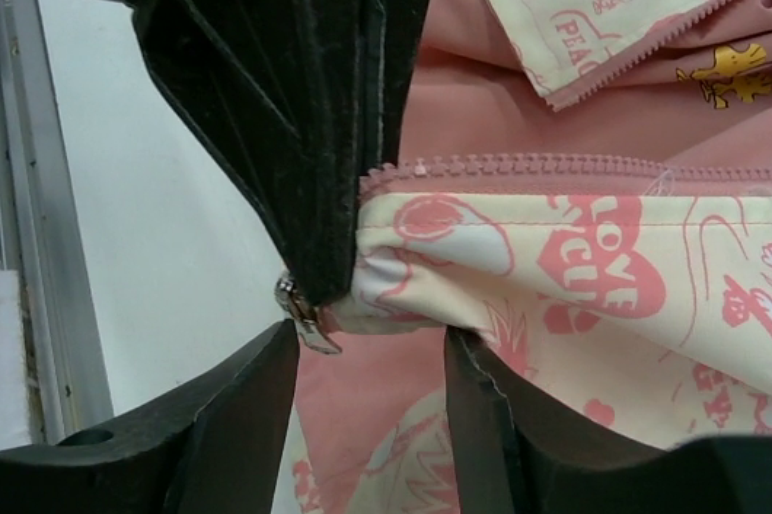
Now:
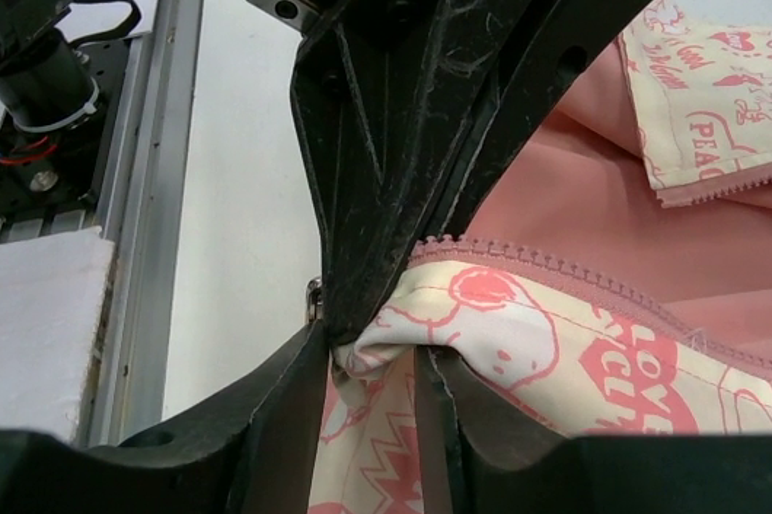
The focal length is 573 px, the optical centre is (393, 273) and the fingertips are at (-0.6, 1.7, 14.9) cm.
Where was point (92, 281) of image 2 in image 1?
[5, 314]
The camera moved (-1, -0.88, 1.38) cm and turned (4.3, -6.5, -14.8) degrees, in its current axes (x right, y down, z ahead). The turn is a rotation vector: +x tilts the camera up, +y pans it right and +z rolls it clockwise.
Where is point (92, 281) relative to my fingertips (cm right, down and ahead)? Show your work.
Same point in image 1: (5, 314)
Lens distortion: small, but the shift is too small to rely on once the turn is undone
Depth by eye ≈ 34.7 cm
Right of the camera ≈ -18.5 cm
Down from the camera ≈ 0.5 cm
From the fingertips = (right, down, depth) - fingertips = (-18.5, 0.5, 34.7) - (-0.6, 1.7, 14.9) = (-17.9, -1.2, 19.8) cm
Between the fingers? no
